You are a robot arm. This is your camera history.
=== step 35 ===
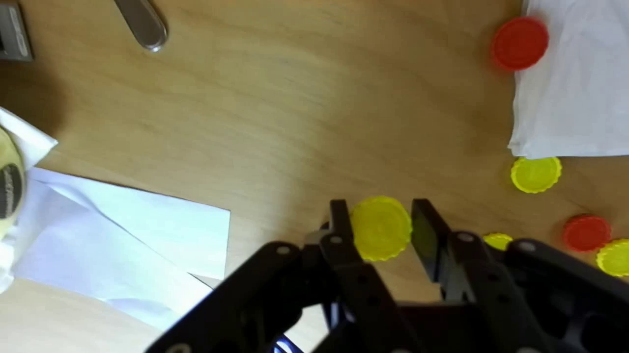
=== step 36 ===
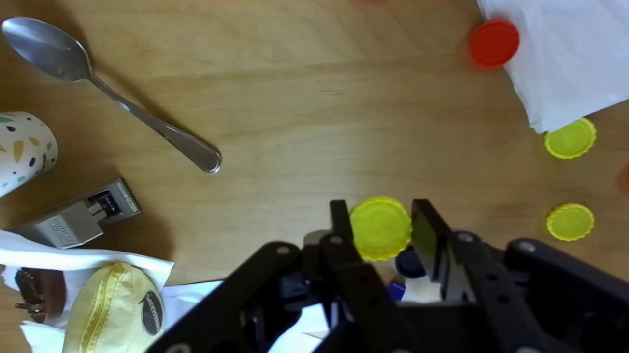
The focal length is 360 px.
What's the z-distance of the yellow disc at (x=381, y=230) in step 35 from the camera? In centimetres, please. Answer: Maybe 16.5 cm.
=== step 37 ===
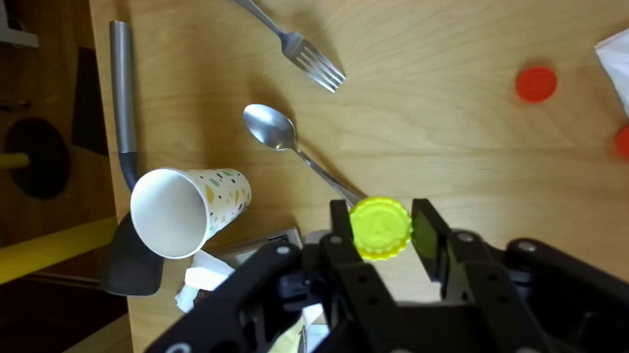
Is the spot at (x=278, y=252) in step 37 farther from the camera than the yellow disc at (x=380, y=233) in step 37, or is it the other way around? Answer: The more distant is the yellow disc at (x=380, y=233) in step 37.
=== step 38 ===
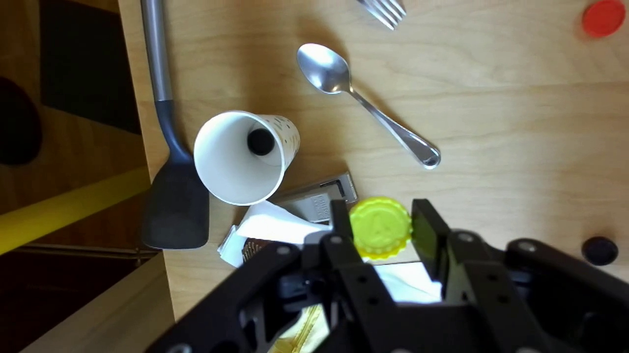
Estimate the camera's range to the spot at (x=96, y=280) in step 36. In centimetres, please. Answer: 33.3 cm from the camera.
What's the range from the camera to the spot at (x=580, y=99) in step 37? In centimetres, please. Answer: Its depth is about 31.9 cm.
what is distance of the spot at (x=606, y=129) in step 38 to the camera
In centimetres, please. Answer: Roughly 35.4 cm.
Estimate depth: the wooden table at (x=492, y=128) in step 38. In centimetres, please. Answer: Looks like 37.7 cm.
